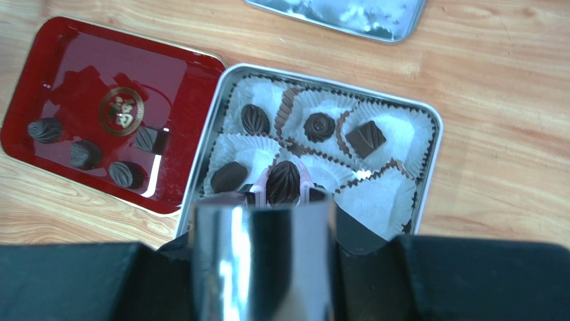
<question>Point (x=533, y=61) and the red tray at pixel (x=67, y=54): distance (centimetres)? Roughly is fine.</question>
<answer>49 centimetres.</answer>
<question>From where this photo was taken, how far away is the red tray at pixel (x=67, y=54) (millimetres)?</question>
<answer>330 millimetres.</answer>
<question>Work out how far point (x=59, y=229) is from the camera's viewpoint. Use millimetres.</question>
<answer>313 millimetres.</answer>
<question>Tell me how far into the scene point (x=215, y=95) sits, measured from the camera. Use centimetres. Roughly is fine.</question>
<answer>24 centimetres.</answer>
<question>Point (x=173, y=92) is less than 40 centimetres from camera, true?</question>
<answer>Yep.</answer>
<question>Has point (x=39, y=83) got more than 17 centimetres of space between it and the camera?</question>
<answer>Yep.</answer>
